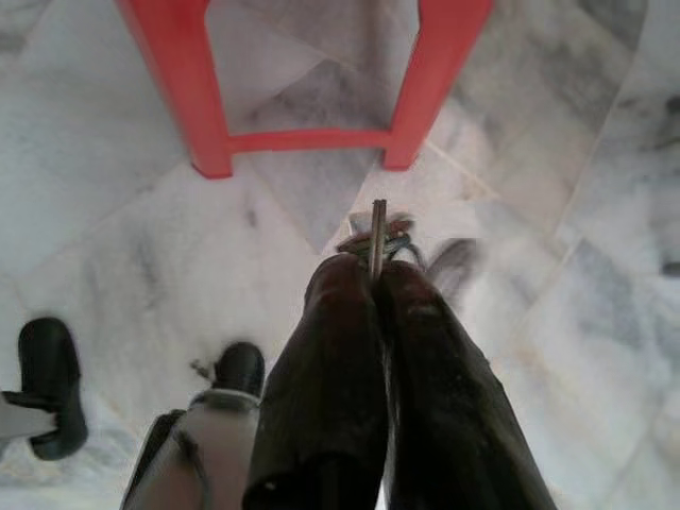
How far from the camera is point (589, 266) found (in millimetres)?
696

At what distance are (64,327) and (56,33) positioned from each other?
439mm

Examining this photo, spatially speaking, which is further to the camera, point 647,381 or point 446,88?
point 647,381

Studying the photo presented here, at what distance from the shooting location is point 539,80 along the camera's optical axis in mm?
703

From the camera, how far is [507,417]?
62 mm

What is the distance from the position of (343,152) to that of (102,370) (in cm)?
48.2

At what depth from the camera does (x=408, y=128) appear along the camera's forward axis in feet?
1.676

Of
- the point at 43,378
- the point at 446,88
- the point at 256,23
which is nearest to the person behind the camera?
the point at 446,88

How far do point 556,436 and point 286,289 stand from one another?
0.492 meters

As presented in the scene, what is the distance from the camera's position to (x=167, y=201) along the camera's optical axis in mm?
638

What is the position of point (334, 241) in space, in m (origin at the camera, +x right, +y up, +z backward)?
(-0.008, 0.016, -0.657)

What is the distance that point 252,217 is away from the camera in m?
0.647

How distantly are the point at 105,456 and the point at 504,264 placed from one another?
665mm

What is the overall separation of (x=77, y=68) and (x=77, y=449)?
1.816 feet

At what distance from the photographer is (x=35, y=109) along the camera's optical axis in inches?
24.77

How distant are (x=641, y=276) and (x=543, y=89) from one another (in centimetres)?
35.0

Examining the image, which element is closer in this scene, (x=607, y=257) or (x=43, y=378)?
(x=43, y=378)

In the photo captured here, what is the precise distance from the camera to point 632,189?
71.1cm

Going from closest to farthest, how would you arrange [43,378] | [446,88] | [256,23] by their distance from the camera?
[446,88]
[43,378]
[256,23]

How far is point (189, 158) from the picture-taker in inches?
25.30

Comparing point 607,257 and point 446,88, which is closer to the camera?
point 446,88

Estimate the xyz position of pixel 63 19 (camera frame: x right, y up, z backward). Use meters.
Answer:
(-0.415, 0.350, -0.640)

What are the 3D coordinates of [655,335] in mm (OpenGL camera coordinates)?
(523, -137, -703)
